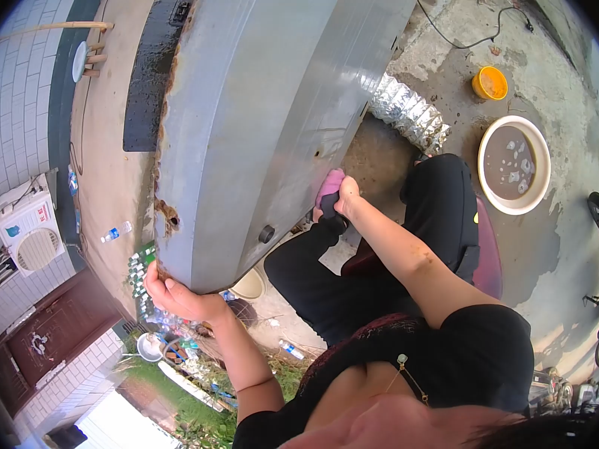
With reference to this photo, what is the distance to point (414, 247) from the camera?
13.91 inches

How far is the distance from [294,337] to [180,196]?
1.59m

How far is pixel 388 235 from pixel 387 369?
235mm

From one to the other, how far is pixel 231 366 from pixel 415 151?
86.7cm

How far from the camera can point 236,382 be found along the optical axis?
12.36 inches

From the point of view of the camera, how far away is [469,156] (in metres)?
0.69

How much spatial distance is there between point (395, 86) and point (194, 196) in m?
0.71

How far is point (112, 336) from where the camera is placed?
2.27m

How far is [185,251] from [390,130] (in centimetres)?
82.9

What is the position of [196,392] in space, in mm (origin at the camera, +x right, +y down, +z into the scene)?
(-1124, 1866, 1860)

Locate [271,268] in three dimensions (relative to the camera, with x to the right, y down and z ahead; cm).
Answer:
(-8.3, 13.2, 68.0)

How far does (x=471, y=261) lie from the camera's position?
35.7 centimetres

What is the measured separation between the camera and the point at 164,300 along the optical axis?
23.3 centimetres

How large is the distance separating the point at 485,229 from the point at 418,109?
41.3 cm

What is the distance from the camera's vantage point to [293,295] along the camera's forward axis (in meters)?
0.62

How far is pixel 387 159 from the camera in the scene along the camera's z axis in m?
0.82

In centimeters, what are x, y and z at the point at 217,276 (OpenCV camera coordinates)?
(-9.8, 6.2, 25.7)

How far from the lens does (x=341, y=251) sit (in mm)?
1072
